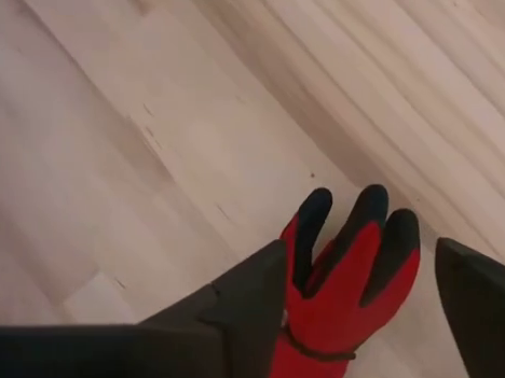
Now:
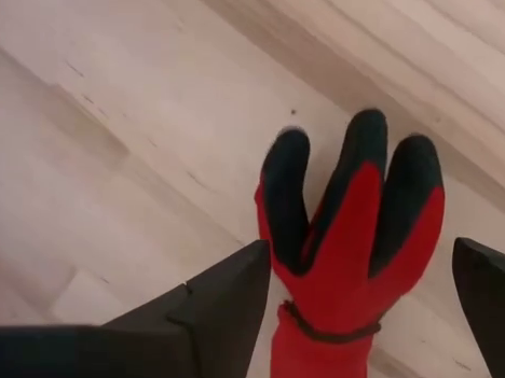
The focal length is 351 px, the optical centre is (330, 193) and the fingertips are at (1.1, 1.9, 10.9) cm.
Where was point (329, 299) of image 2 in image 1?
[326, 319]
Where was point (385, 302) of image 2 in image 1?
[367, 330]
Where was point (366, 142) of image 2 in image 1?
[372, 208]
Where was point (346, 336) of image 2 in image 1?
[331, 356]
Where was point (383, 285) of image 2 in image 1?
[368, 315]
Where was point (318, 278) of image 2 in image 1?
[320, 303]
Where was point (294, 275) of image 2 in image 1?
[302, 297]
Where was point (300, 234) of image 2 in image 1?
[308, 269]
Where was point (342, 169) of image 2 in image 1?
[351, 224]
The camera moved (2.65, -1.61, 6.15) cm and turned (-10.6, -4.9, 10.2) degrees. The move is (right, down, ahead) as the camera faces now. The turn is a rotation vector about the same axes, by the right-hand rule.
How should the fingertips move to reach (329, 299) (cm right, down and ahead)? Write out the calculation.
In image 1: (326, 319)
Lens distortion: small
Without the rotation = (326, 319) rotated by (10.6, 4.9, -10.2) degrees = (371, 246)
Disparity in y = 246 − 299 = -53 px
Pixels from centre = 246 − 193 = 53 px
Depth = (focal length × move down − pixels from centre × move ahead) / disparity = (351 × (-1.61) − 53 × 6.15) / (-53) = (-565.11 − 325.95) / (-53) = -891.06 / (-53) = 16.8 cm
Right of the camera = (x − centre x) × depth / focal length = (329 − 330) × 16.8 / 351 = 0.0 cm
Down from the camera = (y − centre y) × depth / focal length = (299 − 193) × 16.8 / 351 = 5.1 cm
Offset = (right, down, depth) − fingertips = (0.0, 5.1, 16.8) − (1.1, 1.9, 10.9) = (-1.1, 3.2, 5.9) cm
Is that point where the fingertips would close? no
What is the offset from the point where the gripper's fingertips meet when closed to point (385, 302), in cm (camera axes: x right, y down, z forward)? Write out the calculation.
In image 1: (367, 330)
Lens distortion: small
Without the rotation = (367, 330) rotated by (10.6, 4.9, -10.2) degrees = (412, 250)
Disparity in y = 250 − 302 = -52 px
Pixels from centre = 250 − 193 = 57 px
Depth = (focal length × move down − pixels from centre × move ahead) / disparity = (351 × (-1.61) − 57 × 6.15) / (-52) = (-565.11 − 350.55) / (-52) = -915.66 / (-52) = 17.6 cm
Right of the camera = (x − centre x) × depth / focal length = (385 − 330) × 17.6 / 351 = 2.8 cm
Down from the camera = (y − centre y) × depth / focal length = (302 − 193) × 17.6 / 351 = 5.5 cm
Offset = (right, down, depth) − fingertips = (2.8, 5.5, 17.6) − (1.1, 1.9, 10.9) = (1.7, 3.6, 6.7) cm
Is that point where the fingertips would close? no
